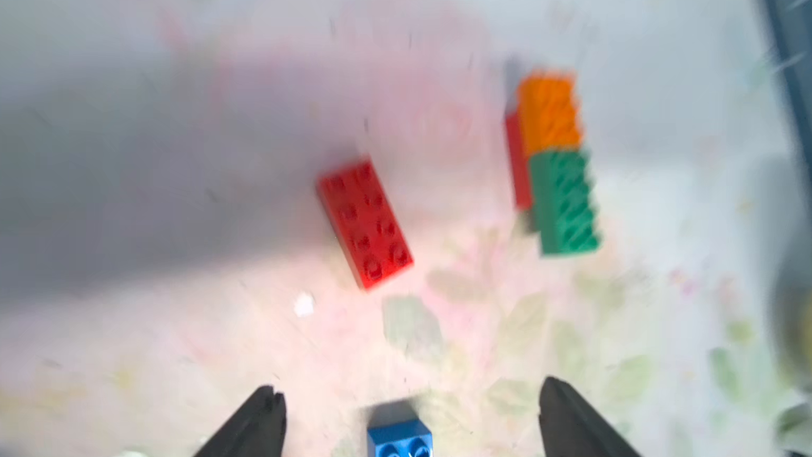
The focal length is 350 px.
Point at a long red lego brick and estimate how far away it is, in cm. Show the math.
Location: (350, 192)
Edge pixels: (341, 169), (388, 277)
Apparent size = sqrt((388 - 341)^2 + (277 - 169)^2) = 118 px
Real size: about 5.8 cm
Depth = focal length * real size / apparent size = 350 * 5.8 / 118 = 17.2 cm
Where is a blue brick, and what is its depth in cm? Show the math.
Location: (399, 445)
Edge pixels: (368, 451), (432, 450)
Apparent size = sqrt((432 - 368)^2 + (451 - 450)^2) = 64 px
Real size: about 3.4 cm
Depth = focal length * real size / apparent size = 350 * 3.4 / 64 = 18.6 cm
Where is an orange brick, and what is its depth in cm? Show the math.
Location: (547, 110)
Edge pixels: (518, 117), (576, 109)
Apparent size = sqrt((576 - 518)^2 + (117 - 109)^2) = 59 px
Real size: about 3.4 cm
Depth = focal length * real size / apparent size = 350 * 3.4 / 59 = 20.2 cm
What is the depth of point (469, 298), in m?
0.221
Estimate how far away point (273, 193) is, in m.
0.191
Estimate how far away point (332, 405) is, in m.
0.187
